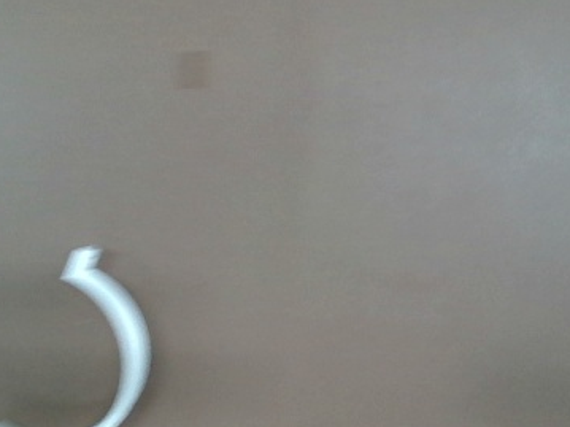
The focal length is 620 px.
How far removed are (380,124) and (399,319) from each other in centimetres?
16.2

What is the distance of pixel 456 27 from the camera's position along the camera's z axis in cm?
49.8

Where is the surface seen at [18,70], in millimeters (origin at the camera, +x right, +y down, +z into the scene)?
(-212, -114, 493)

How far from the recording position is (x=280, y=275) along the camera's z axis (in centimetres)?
50.6

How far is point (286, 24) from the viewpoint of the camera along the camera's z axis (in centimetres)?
49.6

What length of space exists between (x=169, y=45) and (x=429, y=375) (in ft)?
1.134

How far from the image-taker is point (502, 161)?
0.505m

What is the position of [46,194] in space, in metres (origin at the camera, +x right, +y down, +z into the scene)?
(-0.193, -0.015, 0.499)

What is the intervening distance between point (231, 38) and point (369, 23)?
111mm

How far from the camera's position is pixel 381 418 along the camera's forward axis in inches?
20.27

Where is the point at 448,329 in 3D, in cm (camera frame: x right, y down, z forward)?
(13.7, 9.7, 51.2)

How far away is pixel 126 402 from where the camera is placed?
0.497 m

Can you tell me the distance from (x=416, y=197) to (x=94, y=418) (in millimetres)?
325

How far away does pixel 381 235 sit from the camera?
0.506 meters

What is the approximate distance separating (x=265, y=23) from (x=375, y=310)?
250mm

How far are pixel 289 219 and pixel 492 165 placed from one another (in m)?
0.173

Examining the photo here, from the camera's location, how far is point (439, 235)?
507 millimetres

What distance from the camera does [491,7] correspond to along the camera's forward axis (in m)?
0.498
